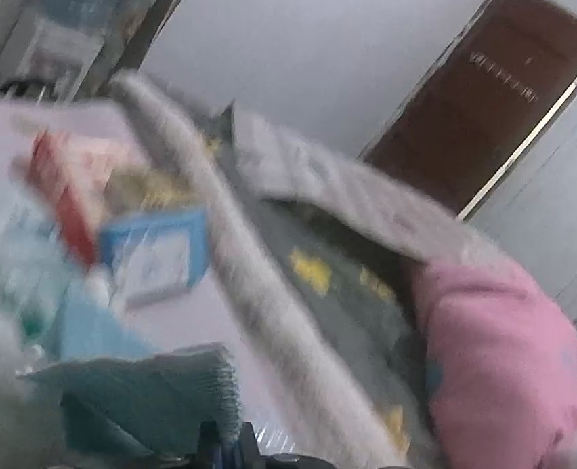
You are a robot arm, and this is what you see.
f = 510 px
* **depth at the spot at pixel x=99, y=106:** 72 cm
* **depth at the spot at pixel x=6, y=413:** 22 cm
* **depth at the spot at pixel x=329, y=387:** 47 cm
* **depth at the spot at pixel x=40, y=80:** 144 cm
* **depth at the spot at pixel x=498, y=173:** 261 cm
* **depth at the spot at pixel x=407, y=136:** 300 cm
